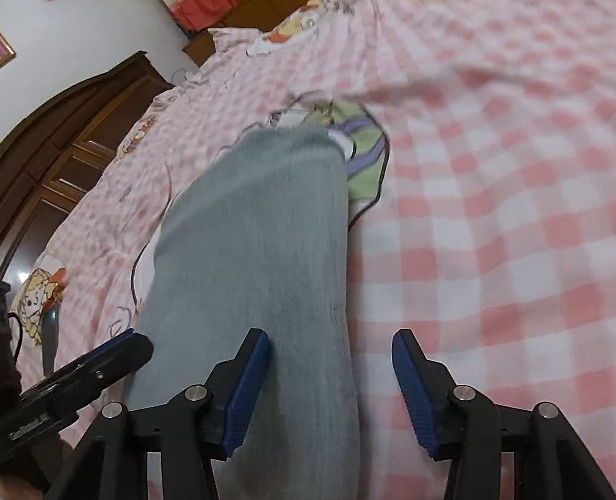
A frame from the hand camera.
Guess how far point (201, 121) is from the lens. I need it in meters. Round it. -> It's about 0.49 m away.
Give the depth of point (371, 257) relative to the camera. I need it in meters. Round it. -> It's roughly 0.15 m from the lens.
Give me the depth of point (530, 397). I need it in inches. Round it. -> Roughly 3 in from the viewpoint.
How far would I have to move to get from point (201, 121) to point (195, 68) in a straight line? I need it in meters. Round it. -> Roughly 2.01 m in a straight line.
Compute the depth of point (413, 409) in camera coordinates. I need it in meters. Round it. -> That's 0.08 m.
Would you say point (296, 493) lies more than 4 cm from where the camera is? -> yes
